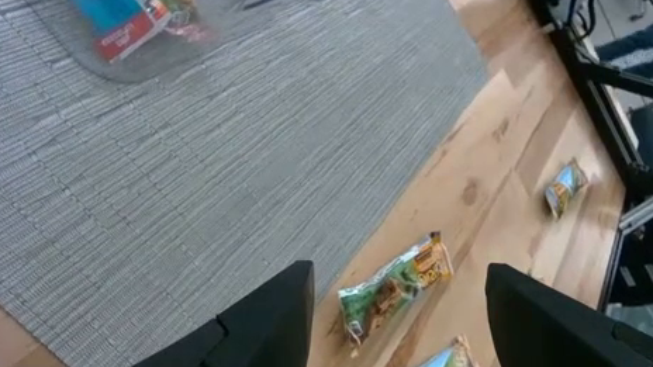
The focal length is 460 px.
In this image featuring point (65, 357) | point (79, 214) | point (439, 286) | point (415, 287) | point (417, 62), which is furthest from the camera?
point (417, 62)

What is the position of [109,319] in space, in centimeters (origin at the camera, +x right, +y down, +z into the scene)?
(-10.2, 6.5, 22.0)

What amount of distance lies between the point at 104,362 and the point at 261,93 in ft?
0.600

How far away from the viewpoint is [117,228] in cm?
23.4

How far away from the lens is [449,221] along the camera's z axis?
0.401 metres

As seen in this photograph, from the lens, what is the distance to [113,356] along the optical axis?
0.216m

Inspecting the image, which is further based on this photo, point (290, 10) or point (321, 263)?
point (290, 10)

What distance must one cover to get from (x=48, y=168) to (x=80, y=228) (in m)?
0.031

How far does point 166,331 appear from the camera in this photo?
23.3 centimetres

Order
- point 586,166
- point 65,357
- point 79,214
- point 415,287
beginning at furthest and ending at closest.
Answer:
point 586,166
point 415,287
point 79,214
point 65,357

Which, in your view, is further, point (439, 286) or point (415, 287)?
point (439, 286)

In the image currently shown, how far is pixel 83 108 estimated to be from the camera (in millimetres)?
241

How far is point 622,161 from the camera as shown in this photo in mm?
712

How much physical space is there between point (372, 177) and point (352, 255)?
2.65 inches

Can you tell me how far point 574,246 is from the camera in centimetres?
54.5

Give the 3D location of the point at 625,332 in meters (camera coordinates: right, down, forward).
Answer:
(0.047, 0.023, 0.066)

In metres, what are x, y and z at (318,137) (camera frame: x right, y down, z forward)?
(-0.005, -0.033, 0.333)

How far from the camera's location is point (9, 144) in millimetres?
218

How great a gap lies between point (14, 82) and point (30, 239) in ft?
0.245

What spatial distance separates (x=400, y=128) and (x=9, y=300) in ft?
0.962

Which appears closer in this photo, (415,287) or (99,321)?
(99,321)

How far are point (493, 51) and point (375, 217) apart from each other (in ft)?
1.049

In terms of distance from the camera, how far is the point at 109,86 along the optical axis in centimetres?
25.2
